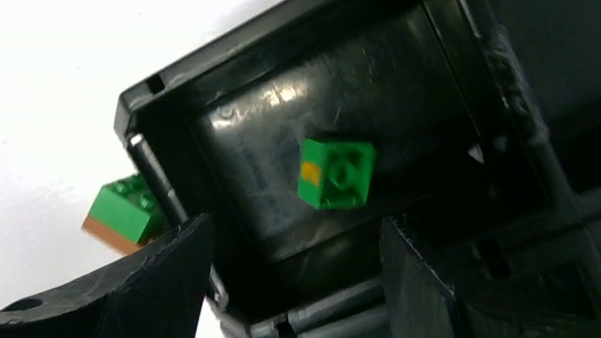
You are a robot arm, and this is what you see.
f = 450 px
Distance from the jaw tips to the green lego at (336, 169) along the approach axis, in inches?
2.5 in
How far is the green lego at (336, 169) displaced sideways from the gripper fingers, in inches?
Right by 0.7 in
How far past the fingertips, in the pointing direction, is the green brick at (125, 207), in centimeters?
5.6 cm
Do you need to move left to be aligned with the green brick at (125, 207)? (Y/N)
Y
